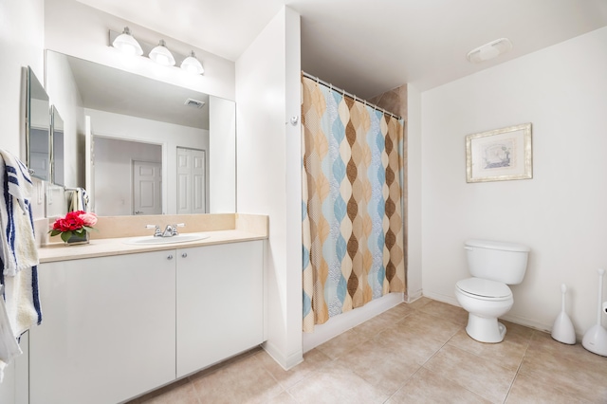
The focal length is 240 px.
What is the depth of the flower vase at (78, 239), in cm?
136.6
